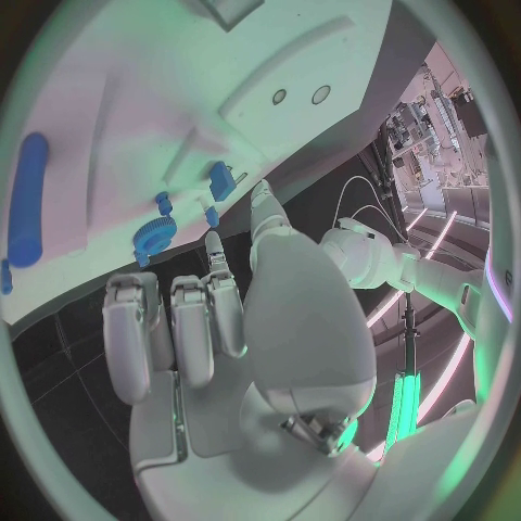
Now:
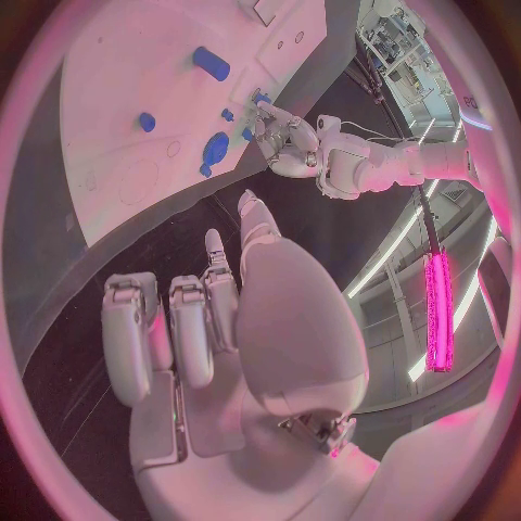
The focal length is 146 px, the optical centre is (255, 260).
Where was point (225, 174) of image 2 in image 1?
[184, 244]
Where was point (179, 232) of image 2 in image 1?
hidden
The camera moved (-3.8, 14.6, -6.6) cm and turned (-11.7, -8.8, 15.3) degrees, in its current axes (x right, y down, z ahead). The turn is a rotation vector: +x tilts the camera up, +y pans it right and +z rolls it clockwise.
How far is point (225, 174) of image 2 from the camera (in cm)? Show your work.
In image 1: (184, 244)
Lens distortion: too large to triangulate
Depth ≈ 39.8 cm
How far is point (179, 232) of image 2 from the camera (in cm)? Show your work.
In image 1: hidden, so can't triangulate
Depth ≈ 77.5 cm
